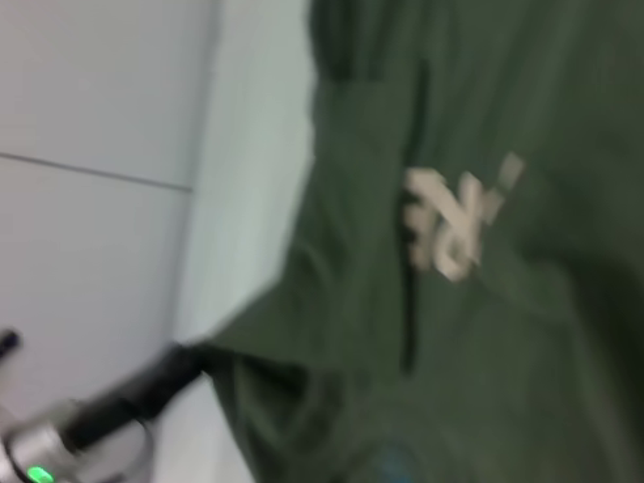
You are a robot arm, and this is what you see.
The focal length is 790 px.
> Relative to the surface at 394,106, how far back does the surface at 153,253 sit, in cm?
About 53.2 centimeters.
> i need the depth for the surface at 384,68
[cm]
47.7 centimeters from the camera.
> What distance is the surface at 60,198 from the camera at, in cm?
94.8 centimeters.
